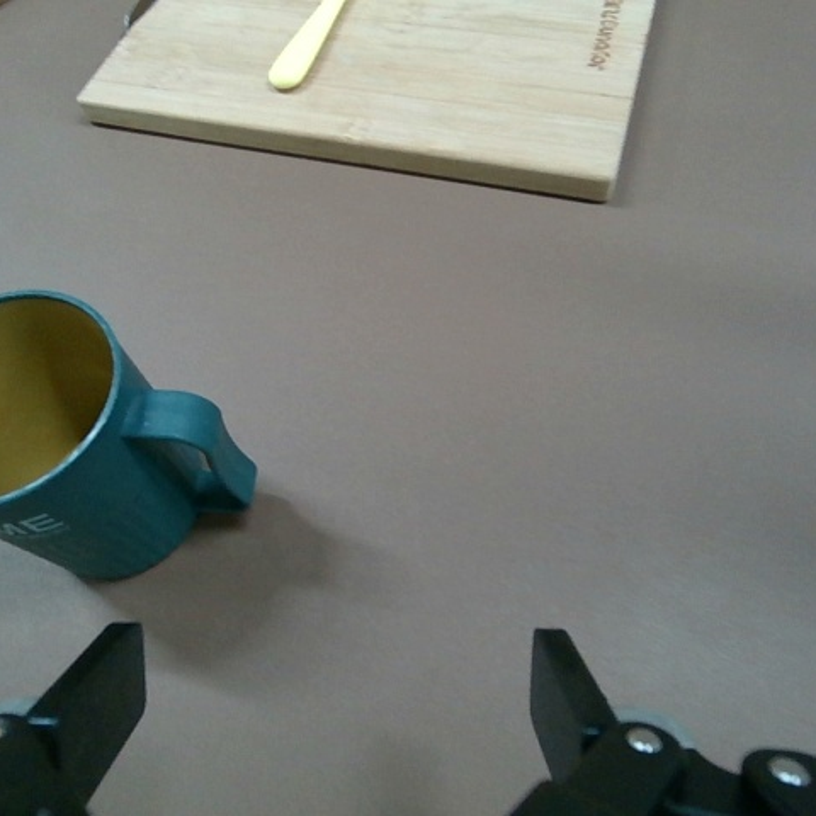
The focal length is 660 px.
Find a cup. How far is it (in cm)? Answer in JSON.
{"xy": [19, 424], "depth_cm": 27.0}
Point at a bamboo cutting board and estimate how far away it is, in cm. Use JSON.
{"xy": [490, 92], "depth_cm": 37.7}
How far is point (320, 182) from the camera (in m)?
0.379
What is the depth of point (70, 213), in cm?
38.6
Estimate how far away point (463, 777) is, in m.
0.232
